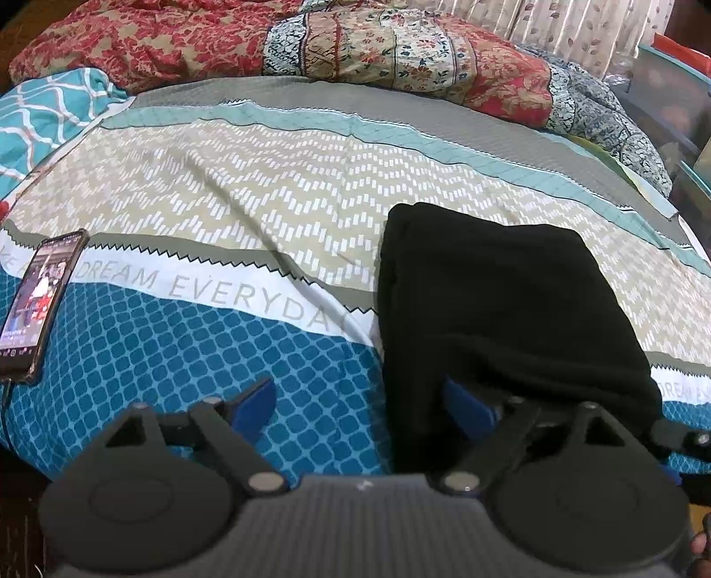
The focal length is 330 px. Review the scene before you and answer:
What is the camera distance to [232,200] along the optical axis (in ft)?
0.845

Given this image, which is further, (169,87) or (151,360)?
(169,87)

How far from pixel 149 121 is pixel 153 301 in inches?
15.30

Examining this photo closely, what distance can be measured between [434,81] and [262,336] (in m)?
0.614

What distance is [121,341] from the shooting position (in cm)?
16.6

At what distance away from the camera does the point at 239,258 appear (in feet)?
0.750

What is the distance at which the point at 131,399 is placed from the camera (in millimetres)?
146

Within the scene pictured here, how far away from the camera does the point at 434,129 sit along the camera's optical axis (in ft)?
1.554

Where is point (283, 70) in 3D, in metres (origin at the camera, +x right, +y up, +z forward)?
(-0.155, 0.445, 0.504)

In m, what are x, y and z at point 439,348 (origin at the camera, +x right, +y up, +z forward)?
(0.038, -0.023, 0.161)

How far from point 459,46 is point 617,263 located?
1.730ft

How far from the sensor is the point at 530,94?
550 mm

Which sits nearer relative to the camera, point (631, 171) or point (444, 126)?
point (444, 126)

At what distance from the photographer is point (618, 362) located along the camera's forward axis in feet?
0.489

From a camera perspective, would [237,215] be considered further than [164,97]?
No

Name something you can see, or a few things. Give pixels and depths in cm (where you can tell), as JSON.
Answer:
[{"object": "bed", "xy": [222, 338], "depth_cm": 18.7}, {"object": "rumpled red floral quilt", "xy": [187, 39]}, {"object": "black pants", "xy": [498, 311], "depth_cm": 17.6}, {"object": "phone", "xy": [37, 302]}]

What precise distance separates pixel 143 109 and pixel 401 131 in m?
0.444

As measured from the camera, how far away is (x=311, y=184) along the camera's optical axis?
0.987 feet
